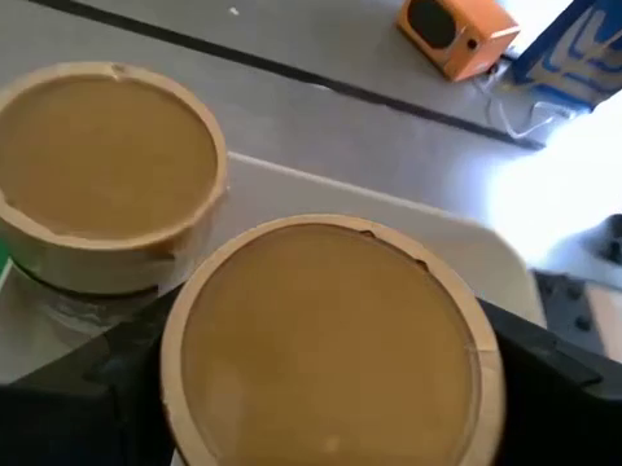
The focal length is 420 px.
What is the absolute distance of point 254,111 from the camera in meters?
1.47

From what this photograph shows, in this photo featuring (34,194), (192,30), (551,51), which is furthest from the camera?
(551,51)

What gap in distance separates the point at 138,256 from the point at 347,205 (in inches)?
4.26

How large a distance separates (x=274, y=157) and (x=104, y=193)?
132.0 centimetres

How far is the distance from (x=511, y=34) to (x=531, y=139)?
49.0 centimetres

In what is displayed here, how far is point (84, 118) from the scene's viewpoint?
0.356 feet

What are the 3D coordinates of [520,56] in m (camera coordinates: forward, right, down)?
(2.276, 1.085, -0.922)

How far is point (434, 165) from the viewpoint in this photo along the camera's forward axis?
5.504ft

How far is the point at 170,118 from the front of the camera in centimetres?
11.9

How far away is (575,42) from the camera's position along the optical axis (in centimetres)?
208.5

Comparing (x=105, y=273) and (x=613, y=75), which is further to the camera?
(x=613, y=75)

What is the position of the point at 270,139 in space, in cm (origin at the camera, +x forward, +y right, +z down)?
(143.0, -14.1, -32.0)

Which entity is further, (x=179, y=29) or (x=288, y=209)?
(x=179, y=29)

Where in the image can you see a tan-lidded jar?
(329,343)

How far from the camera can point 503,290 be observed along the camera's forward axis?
0.642 feet

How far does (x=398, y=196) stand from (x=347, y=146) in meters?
0.26

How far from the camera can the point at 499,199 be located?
1.72m

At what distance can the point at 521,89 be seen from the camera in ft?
7.20
